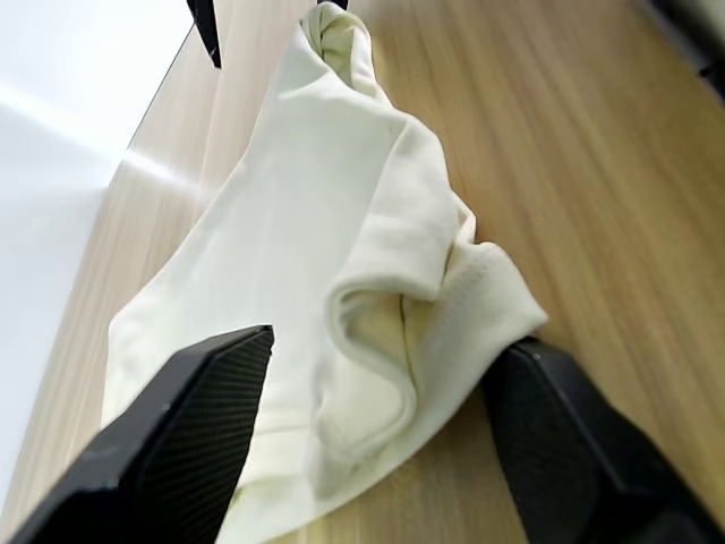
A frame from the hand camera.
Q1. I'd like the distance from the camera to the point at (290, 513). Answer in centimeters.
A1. 12.7

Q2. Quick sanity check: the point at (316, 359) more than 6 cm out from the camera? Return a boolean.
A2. true

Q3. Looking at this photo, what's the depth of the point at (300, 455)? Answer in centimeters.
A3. 13.1

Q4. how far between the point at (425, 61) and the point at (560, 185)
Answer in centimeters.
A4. 10.2

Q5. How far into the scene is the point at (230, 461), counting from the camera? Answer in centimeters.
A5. 7.6

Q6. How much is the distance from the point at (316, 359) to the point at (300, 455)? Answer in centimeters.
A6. 3.7

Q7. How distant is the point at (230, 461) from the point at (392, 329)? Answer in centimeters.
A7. 4.8

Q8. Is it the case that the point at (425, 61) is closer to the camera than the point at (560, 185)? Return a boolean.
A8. false

